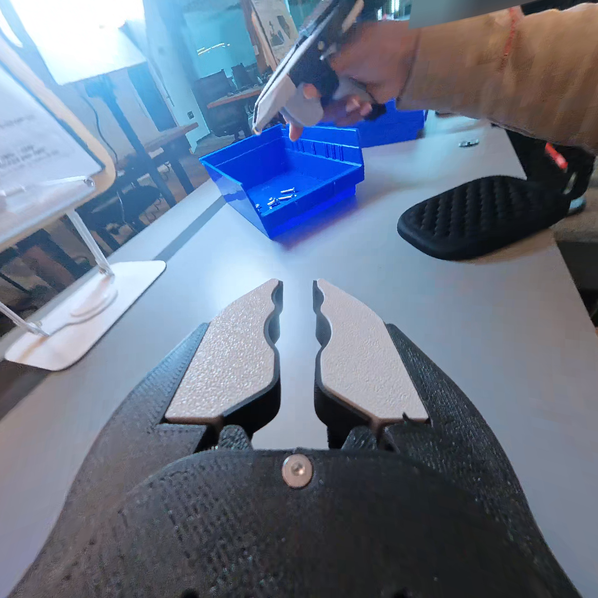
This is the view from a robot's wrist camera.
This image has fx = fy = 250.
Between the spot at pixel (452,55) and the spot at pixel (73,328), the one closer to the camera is the spot at pixel (452,55).
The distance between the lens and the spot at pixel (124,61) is 50.9 centimeters.
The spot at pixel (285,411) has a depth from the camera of 22.0 centimeters.
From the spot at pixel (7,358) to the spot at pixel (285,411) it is 44.6 centimeters.
